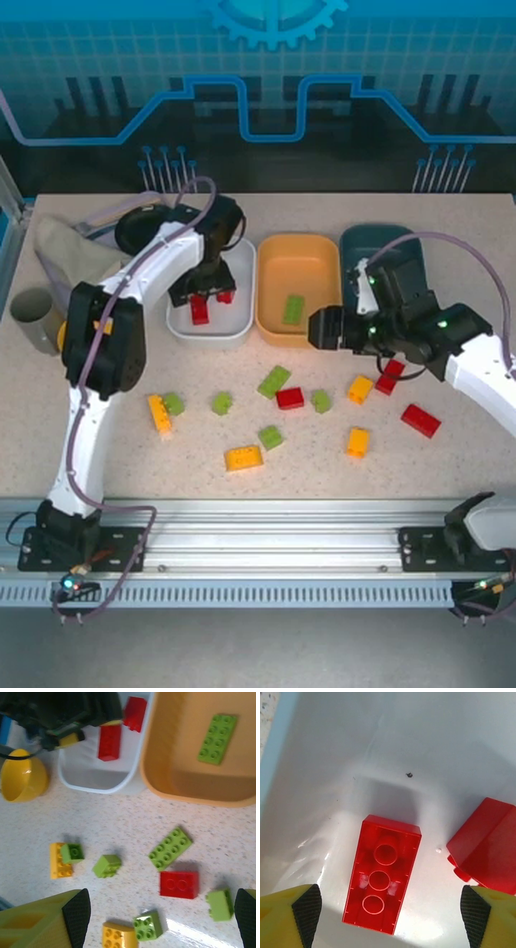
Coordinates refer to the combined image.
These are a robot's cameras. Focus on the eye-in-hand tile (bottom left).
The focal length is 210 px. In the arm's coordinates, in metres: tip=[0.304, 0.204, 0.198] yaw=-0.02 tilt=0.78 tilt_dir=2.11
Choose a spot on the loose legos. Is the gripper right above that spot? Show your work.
Loose legos: pixel (178, 884)
Spot straight below the gripper: (233, 873)
Error right in the image ~ -0.064 m
Error up in the image ~ -0.014 m
Image right, in the arm's axes = (cos(yaw), sin(yaw)) = (cos(-0.02), sin(-0.02)) = (1.000, -0.020)
Image up, in the arm's axes = (-sin(yaw), cos(yaw)) = (0.020, 1.000)
Move = error right * image right + error up * image up = -0.064 * (1.000, -0.020) + (-0.014) * (0.020, 1.000) = (-0.064, -0.013) m
New position = tip + move = (0.304, 0.204) + (-0.064, -0.013) = (0.240, 0.191) m
Length of the move = sqrt((-0.064)**2 + (-0.013)**2) = 0.065 m
Lined up (within 0.02 m)? 0.065 >= 0.02, so no
